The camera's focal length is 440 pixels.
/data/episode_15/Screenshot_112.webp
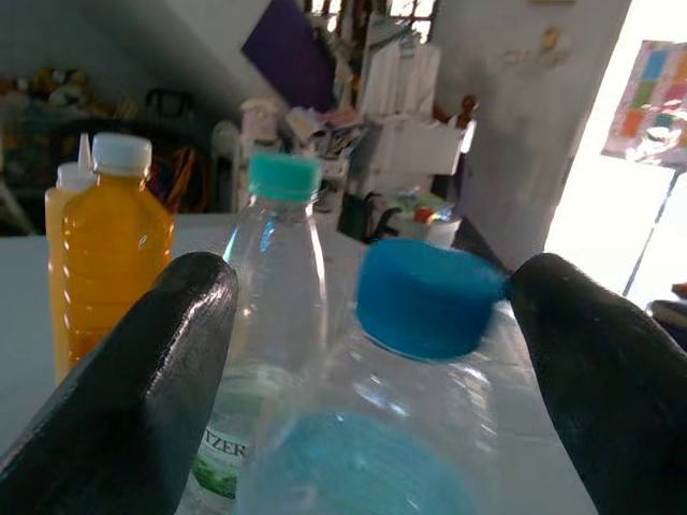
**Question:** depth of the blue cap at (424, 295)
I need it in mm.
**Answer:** 86 mm

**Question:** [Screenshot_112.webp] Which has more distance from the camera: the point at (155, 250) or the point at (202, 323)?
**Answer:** The point at (155, 250)

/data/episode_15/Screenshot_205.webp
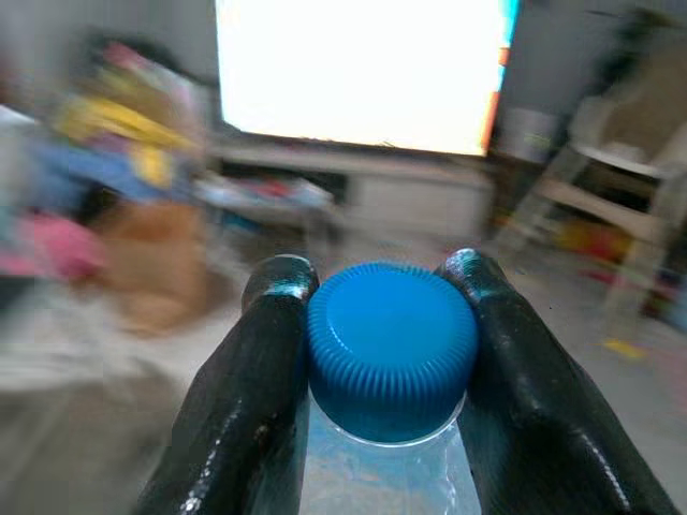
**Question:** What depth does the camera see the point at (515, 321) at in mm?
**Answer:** 70 mm

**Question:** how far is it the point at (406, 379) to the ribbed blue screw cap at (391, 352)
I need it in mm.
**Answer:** 4 mm

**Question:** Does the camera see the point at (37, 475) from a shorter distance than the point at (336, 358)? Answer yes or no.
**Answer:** No

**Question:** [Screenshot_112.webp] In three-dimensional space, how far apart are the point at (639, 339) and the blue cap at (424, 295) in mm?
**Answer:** 36 mm

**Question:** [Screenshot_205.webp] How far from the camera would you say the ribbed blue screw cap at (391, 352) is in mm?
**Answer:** 66 mm

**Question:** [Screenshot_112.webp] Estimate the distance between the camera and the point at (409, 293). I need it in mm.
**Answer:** 87 mm

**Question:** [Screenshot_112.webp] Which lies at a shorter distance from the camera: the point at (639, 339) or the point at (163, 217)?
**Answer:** The point at (639, 339)

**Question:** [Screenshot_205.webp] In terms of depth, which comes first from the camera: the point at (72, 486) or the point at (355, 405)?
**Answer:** The point at (355, 405)

